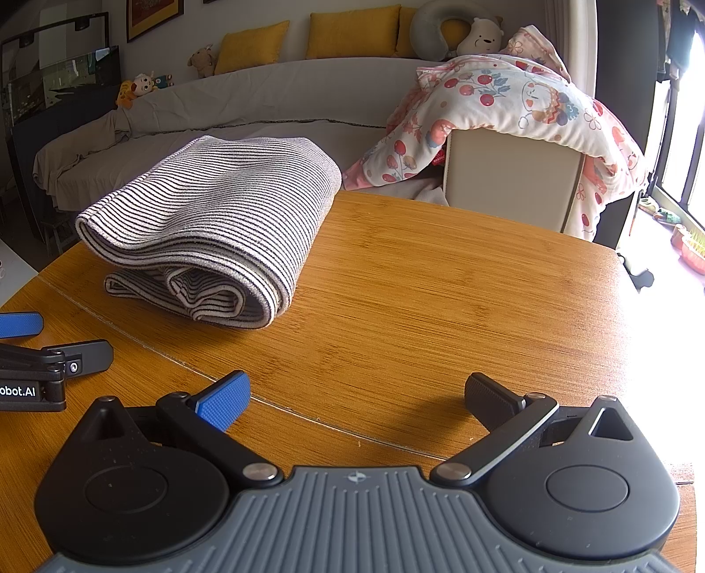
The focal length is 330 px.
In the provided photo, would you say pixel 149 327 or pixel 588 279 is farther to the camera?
pixel 588 279

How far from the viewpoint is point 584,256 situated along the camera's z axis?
0.858ft

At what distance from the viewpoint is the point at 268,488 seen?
51 mm

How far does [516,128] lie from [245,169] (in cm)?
39.3

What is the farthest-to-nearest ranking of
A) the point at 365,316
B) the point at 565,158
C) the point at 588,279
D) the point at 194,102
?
the point at 194,102 → the point at 565,158 → the point at 588,279 → the point at 365,316

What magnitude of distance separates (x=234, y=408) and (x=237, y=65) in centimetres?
170.7

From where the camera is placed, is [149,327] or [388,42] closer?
[149,327]

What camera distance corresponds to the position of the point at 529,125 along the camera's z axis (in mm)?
390

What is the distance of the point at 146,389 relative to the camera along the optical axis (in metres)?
0.149

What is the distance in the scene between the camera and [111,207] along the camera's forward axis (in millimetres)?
171

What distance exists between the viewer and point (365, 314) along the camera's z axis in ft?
0.655

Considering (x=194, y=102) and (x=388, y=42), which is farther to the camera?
(x=194, y=102)

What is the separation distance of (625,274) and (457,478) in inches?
12.30

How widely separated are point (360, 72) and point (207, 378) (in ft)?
4.063

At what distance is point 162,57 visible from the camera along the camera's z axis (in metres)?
1.398

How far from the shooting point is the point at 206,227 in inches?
6.41

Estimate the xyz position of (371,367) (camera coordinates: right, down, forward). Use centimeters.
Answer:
(0.8, 3.5, 16.8)

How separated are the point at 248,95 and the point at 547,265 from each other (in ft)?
4.776

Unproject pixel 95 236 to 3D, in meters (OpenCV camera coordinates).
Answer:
(-0.171, -0.042, 0.163)

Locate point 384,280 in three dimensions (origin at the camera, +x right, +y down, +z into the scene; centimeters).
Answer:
(1.9, -1.3, 22.6)

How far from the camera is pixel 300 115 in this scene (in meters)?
1.167

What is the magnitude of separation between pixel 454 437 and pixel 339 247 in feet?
0.568

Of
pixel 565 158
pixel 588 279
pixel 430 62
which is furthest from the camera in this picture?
pixel 430 62
